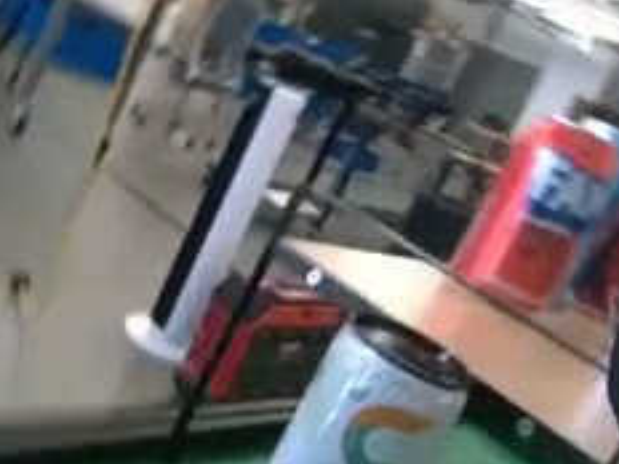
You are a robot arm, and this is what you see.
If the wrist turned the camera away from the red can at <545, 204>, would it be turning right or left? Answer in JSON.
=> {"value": "left"}
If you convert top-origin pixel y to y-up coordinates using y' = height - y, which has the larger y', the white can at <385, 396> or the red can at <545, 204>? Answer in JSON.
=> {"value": "the red can"}
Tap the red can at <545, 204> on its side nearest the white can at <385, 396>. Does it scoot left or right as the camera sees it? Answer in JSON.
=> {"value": "right"}
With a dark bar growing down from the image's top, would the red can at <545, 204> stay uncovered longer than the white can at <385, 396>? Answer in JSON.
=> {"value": "no"}
